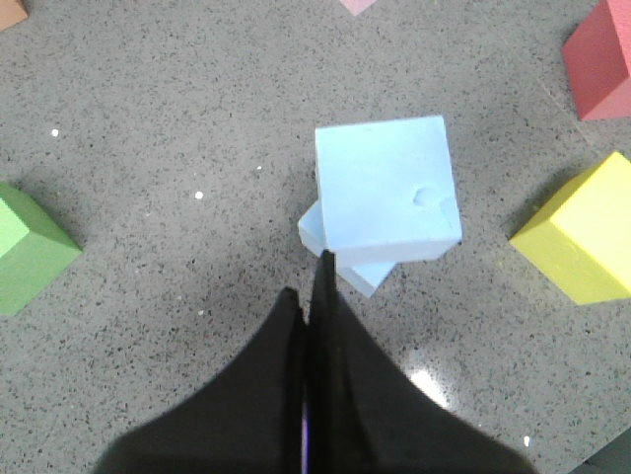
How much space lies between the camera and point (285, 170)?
0.346 m

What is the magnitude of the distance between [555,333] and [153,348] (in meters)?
0.260

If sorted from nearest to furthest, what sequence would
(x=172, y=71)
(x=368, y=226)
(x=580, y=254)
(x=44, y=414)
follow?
(x=368, y=226)
(x=580, y=254)
(x=44, y=414)
(x=172, y=71)

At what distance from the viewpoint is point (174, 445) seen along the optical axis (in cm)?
5.7

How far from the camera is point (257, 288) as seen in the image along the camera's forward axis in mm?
324

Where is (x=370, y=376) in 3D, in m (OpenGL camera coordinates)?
(0.009, -0.026, -0.079)

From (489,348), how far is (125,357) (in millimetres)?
234

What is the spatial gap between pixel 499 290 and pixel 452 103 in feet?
0.454

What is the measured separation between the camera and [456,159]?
34.5cm

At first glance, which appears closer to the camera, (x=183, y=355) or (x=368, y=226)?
(x=368, y=226)

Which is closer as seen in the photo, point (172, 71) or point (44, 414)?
point (44, 414)

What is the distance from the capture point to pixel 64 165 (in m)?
0.349

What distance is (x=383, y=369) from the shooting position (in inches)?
3.24

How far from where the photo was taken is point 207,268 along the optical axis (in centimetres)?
32.8

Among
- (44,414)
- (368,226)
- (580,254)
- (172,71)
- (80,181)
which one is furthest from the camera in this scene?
(172,71)

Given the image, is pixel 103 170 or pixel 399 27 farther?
pixel 399 27

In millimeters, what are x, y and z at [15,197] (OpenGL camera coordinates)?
(-189, 11, -307)

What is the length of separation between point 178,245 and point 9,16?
0.739 ft

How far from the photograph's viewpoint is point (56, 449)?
300 mm

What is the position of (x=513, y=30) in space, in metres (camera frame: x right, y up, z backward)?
(0.150, 0.140, -0.371)

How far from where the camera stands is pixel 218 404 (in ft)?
0.227

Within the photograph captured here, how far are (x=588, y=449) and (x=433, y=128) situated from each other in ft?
0.739

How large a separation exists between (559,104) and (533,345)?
173 mm
